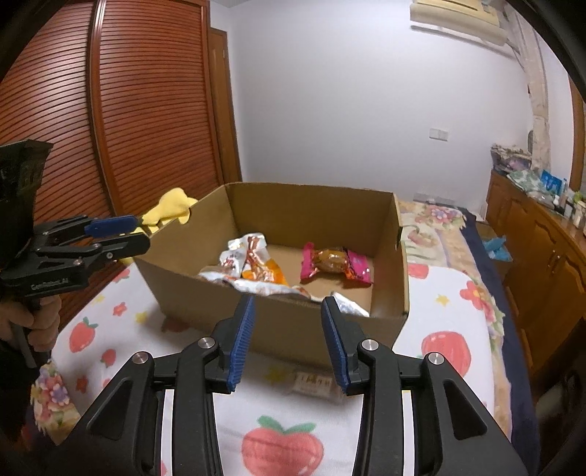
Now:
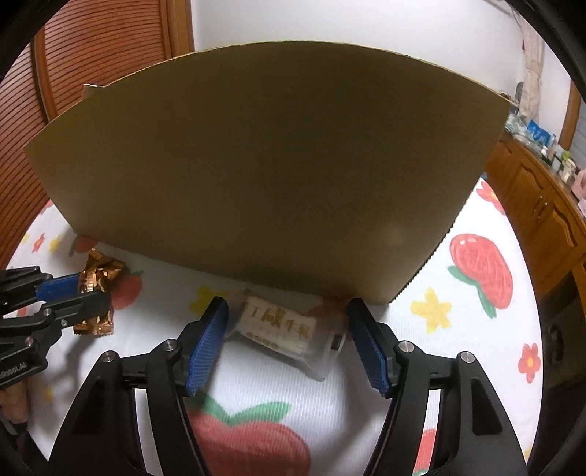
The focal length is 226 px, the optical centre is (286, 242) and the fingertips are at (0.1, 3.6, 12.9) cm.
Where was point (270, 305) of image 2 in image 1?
[310, 374]
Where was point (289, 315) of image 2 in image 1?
[319, 377]
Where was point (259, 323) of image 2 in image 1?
[305, 383]
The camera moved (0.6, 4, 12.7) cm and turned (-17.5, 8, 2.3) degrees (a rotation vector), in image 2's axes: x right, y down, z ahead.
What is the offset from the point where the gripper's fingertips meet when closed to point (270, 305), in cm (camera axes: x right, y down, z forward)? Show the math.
In image 1: (310, 374)
Lens distortion: too large to triangulate
Estimated depth ≈ 11.4 cm
Right of the camera = (x - centre x) · depth / focal length = (270 - 286) · 11.4 / 226 = -0.8 cm
Down from the camera = (y - centre y) · depth / focal length = (305 - 242) · 11.4 / 226 = 3.2 cm
From the fingertips = (right, down, depth) - fingertips = (-0.8, 3.2, 11.4) - (0.1, 3.6, 12.9) = (-0.9, -0.4, -1.5) cm
Between the fingers? yes
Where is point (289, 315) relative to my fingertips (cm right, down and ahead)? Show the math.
In image 1: (319, 377)
Lens distortion: too large to triangulate
Estimated depth ≈ 11.0 cm
Right of the camera ≈ 0.2 cm
Down from the camera ≈ 3.7 cm
From the fingertips = (right, down, depth) - fingertips = (0.2, 3.7, 11.0) - (0.1, 3.6, 12.9) = (0.1, 0.1, -1.9) cm
Between the fingers? yes
